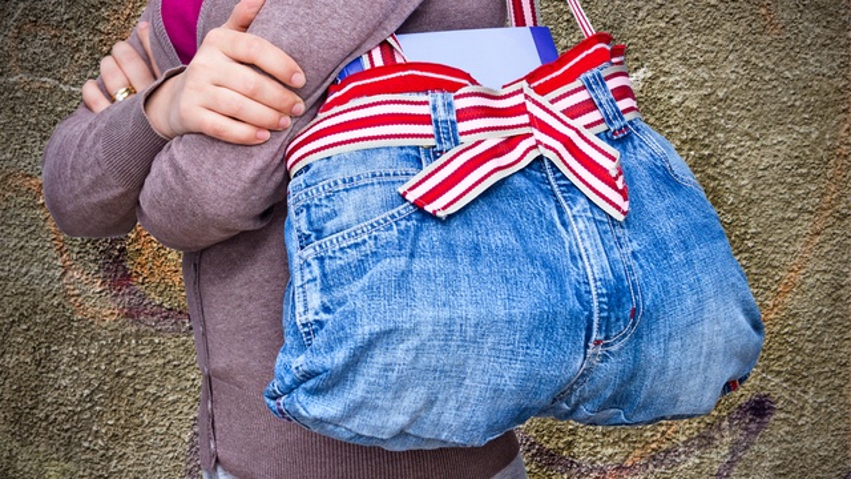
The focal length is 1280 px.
Side to side, the width of the belt loop located at x=605, y=103 is about 15 mm.
From one end to the other, the red and white striped bow is roughly 161 mm.
At its longest, the belt loop located at x=605, y=103 measures roughly 58 mm.
